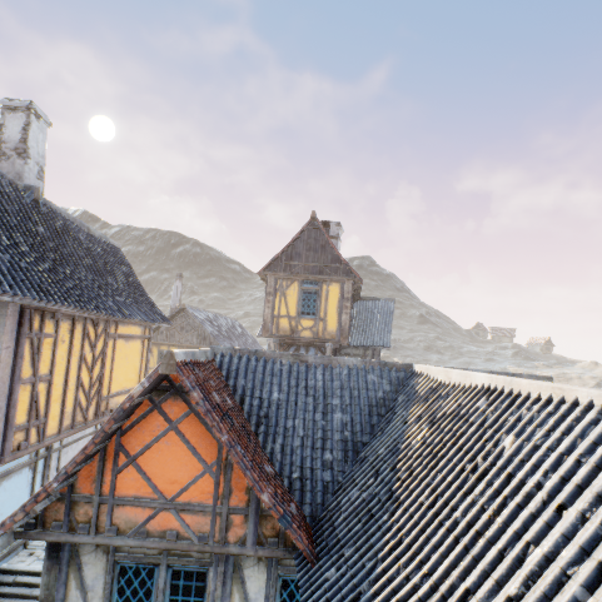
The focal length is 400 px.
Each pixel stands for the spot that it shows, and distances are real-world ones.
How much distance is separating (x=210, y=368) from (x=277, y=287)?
11787 mm

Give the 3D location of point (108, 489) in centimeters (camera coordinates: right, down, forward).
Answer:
(-300, 296, 604)

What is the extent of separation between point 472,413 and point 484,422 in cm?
38

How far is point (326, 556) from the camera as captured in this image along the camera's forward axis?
531cm

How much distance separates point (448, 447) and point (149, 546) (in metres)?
4.71

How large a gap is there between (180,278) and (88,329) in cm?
2664

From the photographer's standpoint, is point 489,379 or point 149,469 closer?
point 489,379

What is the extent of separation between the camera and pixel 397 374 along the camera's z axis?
8844 millimetres

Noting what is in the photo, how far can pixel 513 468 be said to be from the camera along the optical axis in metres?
3.90

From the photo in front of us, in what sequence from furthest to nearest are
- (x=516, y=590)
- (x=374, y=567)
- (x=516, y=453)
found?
(x=374, y=567) → (x=516, y=453) → (x=516, y=590)

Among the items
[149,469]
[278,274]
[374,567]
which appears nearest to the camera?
[374,567]

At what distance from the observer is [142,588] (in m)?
6.38

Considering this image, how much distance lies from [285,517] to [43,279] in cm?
632

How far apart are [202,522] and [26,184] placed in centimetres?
934

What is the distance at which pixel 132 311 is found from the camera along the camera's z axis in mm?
12083

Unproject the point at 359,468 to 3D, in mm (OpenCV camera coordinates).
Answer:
(1035, 2975, 6917)

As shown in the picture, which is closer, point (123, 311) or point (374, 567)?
point (374, 567)

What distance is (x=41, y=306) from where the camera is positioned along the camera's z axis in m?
7.34

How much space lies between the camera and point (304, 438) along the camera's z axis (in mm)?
7585

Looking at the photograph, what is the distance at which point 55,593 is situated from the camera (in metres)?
6.27

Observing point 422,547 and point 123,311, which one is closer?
point 422,547

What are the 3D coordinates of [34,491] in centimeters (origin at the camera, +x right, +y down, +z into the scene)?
(-623, 447, 903)

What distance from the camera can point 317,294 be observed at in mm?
19054
